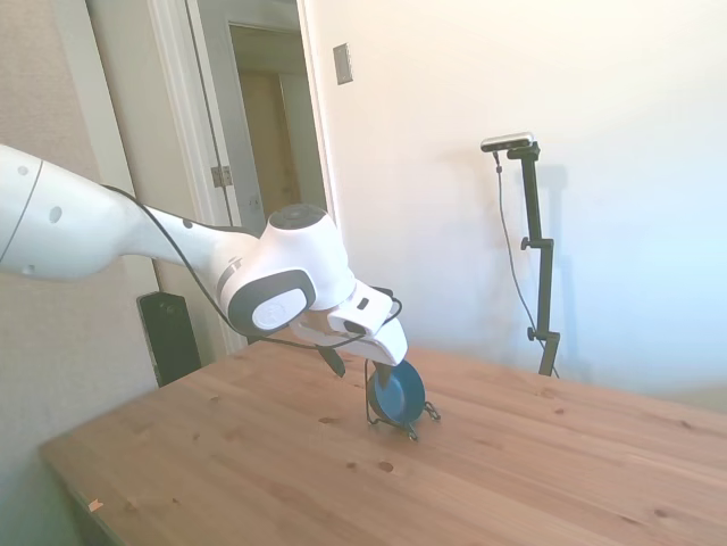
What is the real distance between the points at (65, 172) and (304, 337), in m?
0.42
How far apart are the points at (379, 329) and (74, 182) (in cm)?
39.0
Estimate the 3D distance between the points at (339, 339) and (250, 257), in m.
0.21
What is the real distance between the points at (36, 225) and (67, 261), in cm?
4.0
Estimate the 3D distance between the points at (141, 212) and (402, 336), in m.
0.38
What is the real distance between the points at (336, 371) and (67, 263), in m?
0.47
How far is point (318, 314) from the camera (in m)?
0.61
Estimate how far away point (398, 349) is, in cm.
63.9
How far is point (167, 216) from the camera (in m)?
0.56
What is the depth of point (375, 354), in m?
0.66
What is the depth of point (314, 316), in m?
0.62
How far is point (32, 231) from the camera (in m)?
0.38
